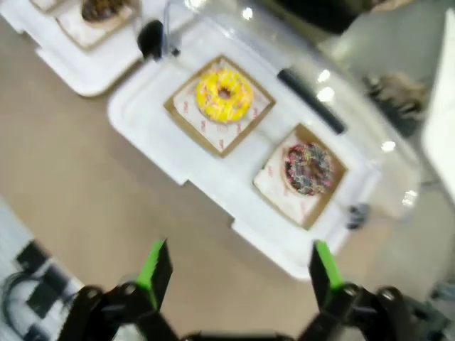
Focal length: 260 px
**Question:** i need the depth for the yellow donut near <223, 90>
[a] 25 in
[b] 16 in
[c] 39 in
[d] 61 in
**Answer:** b

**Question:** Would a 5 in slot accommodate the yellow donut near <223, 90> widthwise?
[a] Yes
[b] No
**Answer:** a

